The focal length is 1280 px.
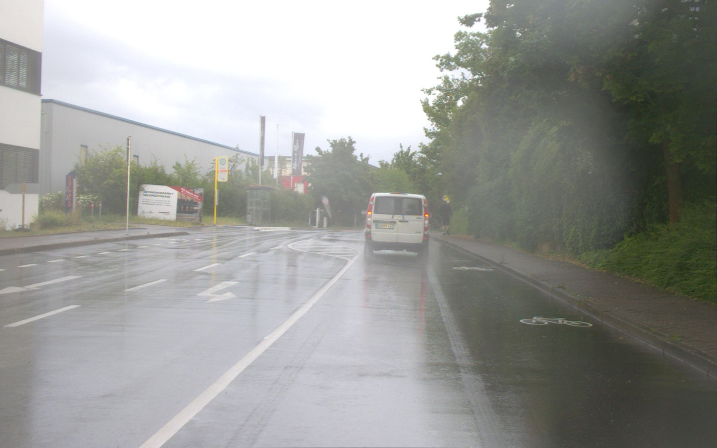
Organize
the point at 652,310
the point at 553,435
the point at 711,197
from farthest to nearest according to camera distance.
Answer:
the point at 711,197 > the point at 652,310 > the point at 553,435

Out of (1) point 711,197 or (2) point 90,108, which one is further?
(2) point 90,108

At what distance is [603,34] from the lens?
24.0m

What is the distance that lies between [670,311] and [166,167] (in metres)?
52.7

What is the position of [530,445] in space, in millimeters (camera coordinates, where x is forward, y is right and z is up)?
(8481, 1153, -1486)

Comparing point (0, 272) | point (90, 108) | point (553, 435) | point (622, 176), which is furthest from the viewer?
point (90, 108)

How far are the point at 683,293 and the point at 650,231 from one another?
7.87 meters

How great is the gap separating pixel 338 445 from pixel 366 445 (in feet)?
0.93

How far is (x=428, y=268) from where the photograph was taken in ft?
116

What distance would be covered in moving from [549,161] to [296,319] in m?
21.0

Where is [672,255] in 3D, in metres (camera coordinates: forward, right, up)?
(23.92, 5.90, -0.67)

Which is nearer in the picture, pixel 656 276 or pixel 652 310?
pixel 652 310

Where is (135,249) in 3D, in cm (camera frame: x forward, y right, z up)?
(3412, -588, -80)

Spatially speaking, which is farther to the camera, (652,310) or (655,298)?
(655,298)

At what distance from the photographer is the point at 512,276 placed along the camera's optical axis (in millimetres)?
32651

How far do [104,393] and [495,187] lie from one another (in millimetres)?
40288

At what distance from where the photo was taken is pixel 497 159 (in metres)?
50.7

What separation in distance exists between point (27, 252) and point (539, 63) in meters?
12.6

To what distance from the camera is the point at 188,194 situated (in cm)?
6555

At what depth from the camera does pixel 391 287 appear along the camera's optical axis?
117 ft

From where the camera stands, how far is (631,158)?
88.5 ft

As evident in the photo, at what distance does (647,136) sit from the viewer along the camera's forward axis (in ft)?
81.4

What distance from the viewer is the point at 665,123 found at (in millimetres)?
24682
